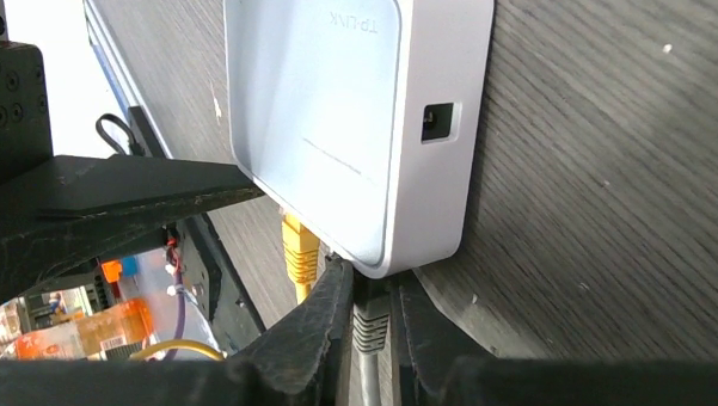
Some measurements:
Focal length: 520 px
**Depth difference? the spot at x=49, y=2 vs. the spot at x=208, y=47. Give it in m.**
0.307m.

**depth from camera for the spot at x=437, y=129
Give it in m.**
It's roughly 0.112m from the lens.

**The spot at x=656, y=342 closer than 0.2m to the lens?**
yep

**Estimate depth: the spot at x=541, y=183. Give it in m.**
About 0.109m from the camera.

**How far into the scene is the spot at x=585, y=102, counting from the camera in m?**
About 0.095m.

